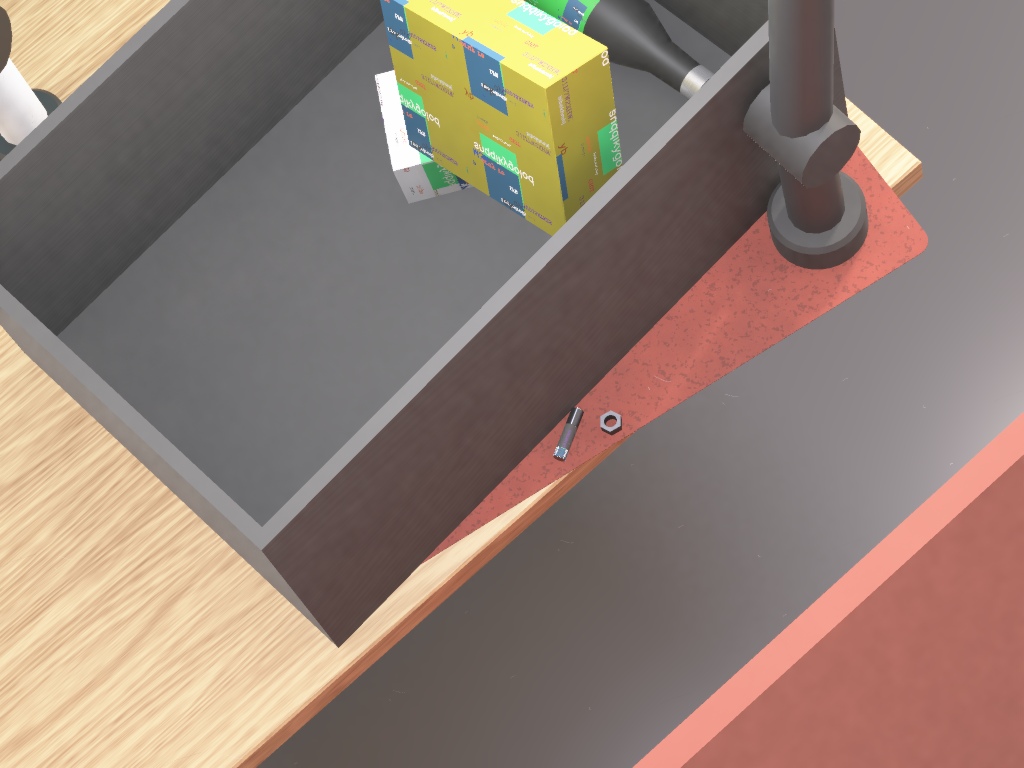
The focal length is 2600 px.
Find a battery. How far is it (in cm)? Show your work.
Location: (568, 434)
Opposite edges: (558, 459), (578, 408)
Span in pixels = √((578 - 558)² + (459 - 408)²) = 55 px
Real span ≈ 4.5 cm
Depth = focal length × real span / span in pixels = 2600 × 4.5 / 55 = 212.7 cm
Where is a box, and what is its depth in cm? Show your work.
Location: (506, 101)
Opposite edges: (384, 18), (620, 167)
Span in pixels = √((620 - 384)² + (167 - 18)²) = 279 px
Real span ≈ 22.2 cm
Depth = focal length × real span / span in pixels = 2600 × 22.2 / 279 = 206.9 cm
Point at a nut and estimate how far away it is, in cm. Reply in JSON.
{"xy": [609, 417], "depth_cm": 207.7}
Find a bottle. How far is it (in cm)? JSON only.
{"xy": [631, 38], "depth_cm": 216.0}
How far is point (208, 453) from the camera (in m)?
2.135
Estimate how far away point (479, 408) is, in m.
1.966
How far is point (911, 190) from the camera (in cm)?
313.4
